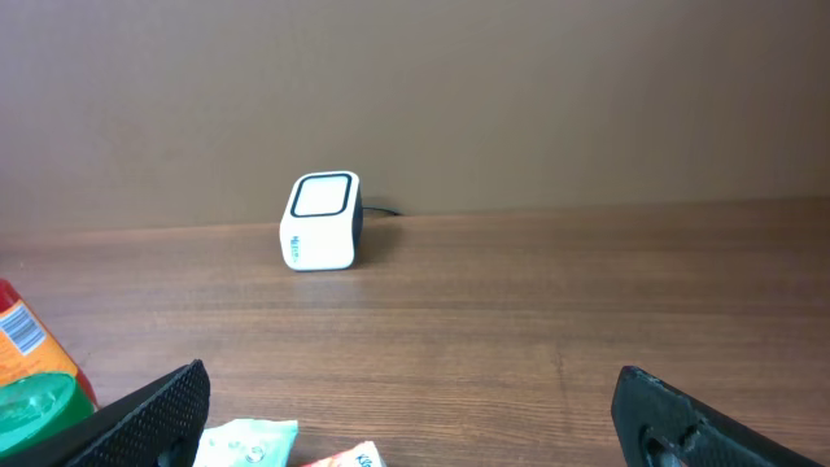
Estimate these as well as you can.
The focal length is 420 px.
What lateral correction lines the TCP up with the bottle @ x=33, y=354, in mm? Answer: Should be 257 mm to the left.
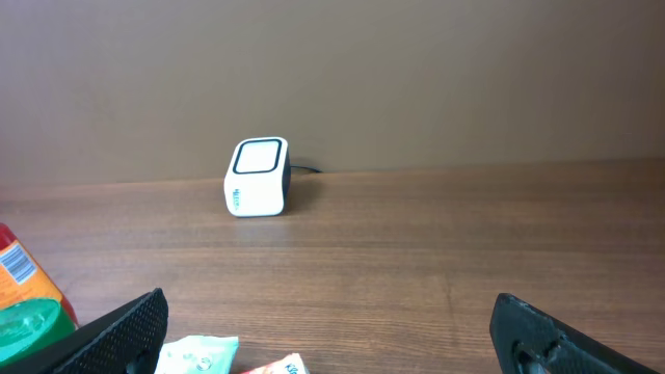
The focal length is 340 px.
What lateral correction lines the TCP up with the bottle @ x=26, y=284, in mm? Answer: Should be 257 mm to the left.
